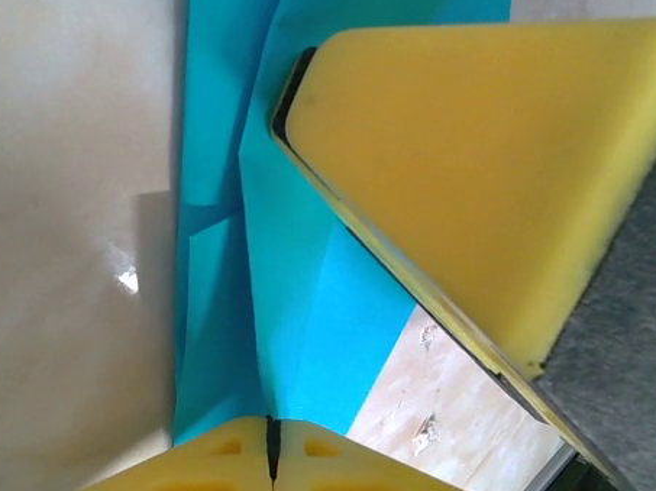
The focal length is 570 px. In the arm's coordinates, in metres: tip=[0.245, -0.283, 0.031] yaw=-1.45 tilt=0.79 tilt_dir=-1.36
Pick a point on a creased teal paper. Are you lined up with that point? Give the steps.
Creased teal paper: pixel (294, 293)
Going straight down, the gripper lands at: (220, 410)
Gap right in the picture ≈ 0.015 m
Gap up in the picture ≈ 0.019 m
Picture right, in the arm's axes = (cos(yaw), sin(yaw)) = (cos(-1.45), sin(-1.45)) = (0.121, -0.993)
Picture up, in the arm's axes = (-sin(yaw), cos(yaw)) = (0.993, 0.121)
Move = gap right × picture right + gap up × picture up = 0.015 × (0.121, -0.993) + 0.019 × (0.993, 0.121) = (0.021, -0.013) m
Target = tip + move = (0.245, -0.283) + (0.021, -0.013) = (0.266, -0.296) m
Distance to move = √(0.021² + (-0.013)²) = 0.025 m
Lined up (within 0.02 m)? 0.025 ≥ 0.02, so no
